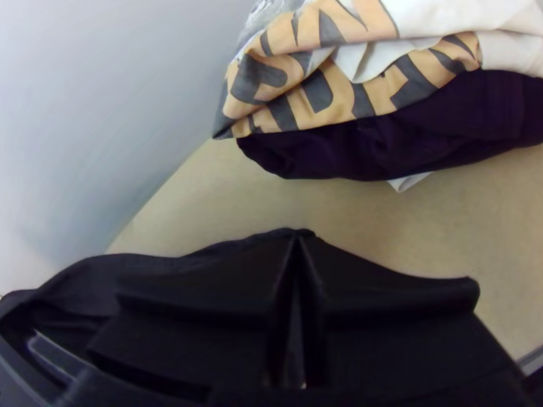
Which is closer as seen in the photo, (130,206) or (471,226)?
(471,226)

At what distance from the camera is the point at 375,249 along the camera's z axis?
20.6cm

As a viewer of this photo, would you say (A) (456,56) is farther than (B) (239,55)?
No

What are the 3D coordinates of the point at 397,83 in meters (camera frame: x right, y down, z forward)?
(0.087, -0.083, 0.151)

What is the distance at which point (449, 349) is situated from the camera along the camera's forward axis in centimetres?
3.0

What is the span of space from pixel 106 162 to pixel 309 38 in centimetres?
50.9

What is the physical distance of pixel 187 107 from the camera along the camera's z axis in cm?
46.6

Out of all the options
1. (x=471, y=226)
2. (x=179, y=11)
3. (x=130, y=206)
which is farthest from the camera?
(x=130, y=206)

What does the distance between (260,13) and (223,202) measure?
0.730ft

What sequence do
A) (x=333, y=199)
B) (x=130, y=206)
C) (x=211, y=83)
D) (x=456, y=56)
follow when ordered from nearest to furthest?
(x=456, y=56) → (x=333, y=199) → (x=211, y=83) → (x=130, y=206)

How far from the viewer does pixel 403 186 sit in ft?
0.683

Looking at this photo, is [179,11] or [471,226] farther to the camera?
[179,11]

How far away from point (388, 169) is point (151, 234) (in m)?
0.364

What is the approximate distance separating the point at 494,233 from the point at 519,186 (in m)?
0.051

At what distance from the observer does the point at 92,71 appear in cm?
32.9

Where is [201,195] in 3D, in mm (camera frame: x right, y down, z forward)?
(-98, -10, 355)

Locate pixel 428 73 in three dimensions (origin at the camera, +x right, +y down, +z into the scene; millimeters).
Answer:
(103, -84, 132)

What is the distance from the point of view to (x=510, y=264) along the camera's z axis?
135 millimetres

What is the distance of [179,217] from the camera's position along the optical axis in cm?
36.5

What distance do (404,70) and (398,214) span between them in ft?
0.396

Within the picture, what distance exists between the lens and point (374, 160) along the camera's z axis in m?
0.192

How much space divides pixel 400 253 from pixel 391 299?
0.180 m

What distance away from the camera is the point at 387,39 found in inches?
5.11
